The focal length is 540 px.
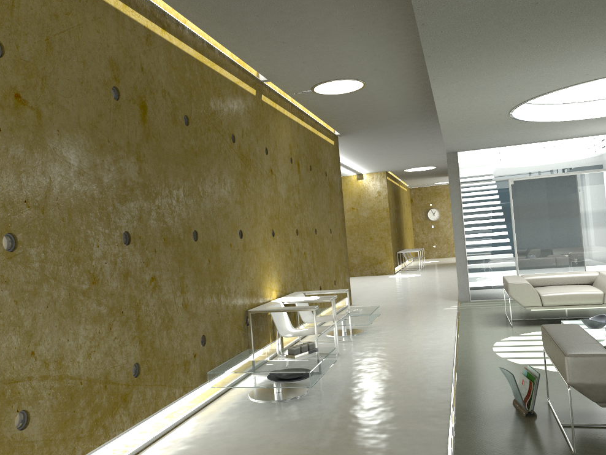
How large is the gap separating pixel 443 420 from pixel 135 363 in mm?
2181

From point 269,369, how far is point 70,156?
231 centimetres

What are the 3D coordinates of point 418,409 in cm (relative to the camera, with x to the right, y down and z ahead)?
(87, 137, 409)

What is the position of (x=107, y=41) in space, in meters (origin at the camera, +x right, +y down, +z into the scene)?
(-1.33, -1.26, 3.69)

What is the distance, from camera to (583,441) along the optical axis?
3.27 metres

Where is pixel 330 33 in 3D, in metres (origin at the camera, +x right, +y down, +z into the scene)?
(0.26, -1.87, 5.25)

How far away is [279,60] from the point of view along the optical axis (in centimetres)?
591

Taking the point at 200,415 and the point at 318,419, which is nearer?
the point at 318,419

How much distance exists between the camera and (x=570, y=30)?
3969 millimetres

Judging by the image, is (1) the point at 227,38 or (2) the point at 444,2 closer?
(2) the point at 444,2

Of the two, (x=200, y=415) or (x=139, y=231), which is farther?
(x=200, y=415)

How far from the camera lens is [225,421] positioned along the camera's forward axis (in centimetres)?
418

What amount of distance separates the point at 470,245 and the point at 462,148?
1.74m

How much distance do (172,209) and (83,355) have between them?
1.47m

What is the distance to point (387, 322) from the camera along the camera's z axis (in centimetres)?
816

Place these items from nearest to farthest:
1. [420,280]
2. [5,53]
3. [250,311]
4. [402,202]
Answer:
[5,53], [250,311], [420,280], [402,202]

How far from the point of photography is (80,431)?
3129 mm

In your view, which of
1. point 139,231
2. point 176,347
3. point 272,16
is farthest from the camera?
point 272,16

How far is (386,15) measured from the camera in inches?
194

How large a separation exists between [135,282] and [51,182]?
986 millimetres

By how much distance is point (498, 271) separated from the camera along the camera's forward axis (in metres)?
9.66

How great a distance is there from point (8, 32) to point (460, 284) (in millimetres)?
8512

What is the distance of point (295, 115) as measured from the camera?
26.2ft
